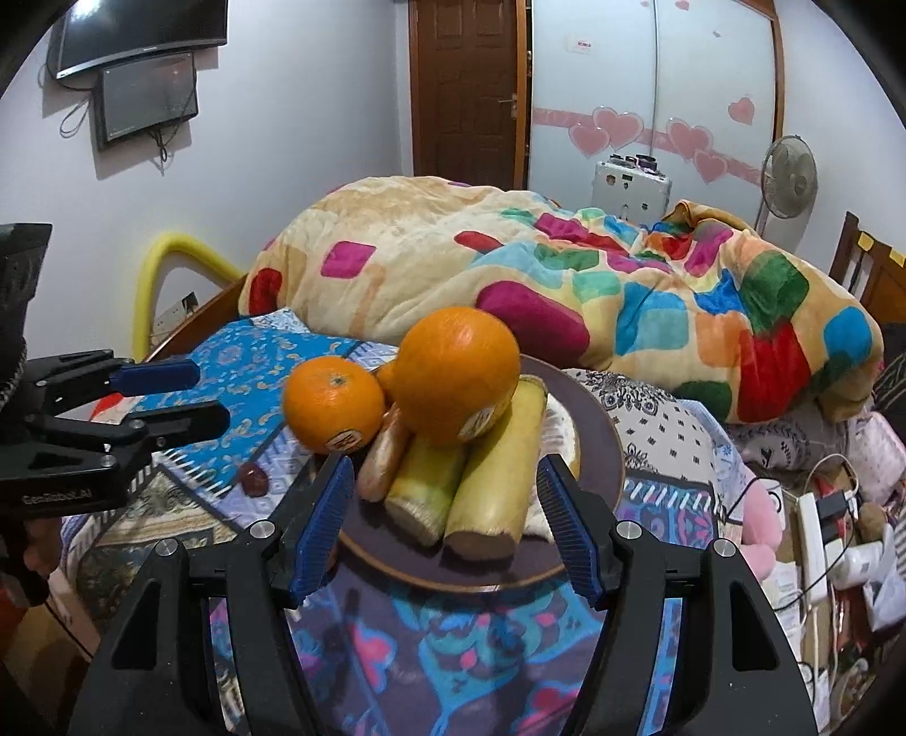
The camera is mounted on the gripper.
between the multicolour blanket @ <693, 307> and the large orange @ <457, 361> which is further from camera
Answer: multicolour blanket
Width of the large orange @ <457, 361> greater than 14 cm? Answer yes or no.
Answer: no
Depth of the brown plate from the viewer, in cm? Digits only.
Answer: 17
